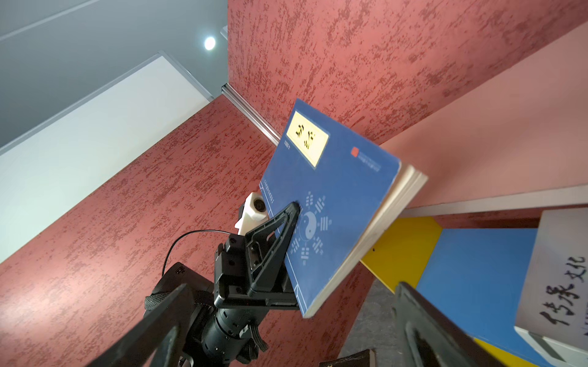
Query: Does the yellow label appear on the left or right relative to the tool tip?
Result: right
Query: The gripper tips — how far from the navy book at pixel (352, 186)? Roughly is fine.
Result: around 8 centimeters
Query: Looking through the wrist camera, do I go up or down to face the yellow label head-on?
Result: up
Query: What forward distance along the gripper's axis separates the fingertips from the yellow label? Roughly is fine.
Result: around 15 centimeters
